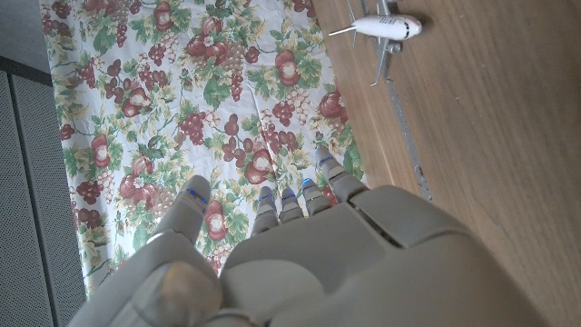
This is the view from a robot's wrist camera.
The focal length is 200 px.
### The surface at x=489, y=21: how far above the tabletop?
Approximately 0.0 cm.

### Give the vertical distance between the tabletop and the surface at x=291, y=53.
Approximately 9.0 cm.

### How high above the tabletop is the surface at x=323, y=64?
Approximately 1.9 cm.

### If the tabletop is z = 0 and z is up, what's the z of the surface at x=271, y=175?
Approximately 22.7 cm.

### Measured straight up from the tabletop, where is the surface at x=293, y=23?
Approximately 6.2 cm.

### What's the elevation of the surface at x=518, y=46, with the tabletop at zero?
Approximately 0.0 cm.

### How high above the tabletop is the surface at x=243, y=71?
Approximately 22.8 cm.

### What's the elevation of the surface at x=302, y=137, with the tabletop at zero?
Approximately 12.2 cm.

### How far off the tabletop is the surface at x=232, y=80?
Approximately 26.5 cm.

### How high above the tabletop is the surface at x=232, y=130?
Approximately 29.7 cm.

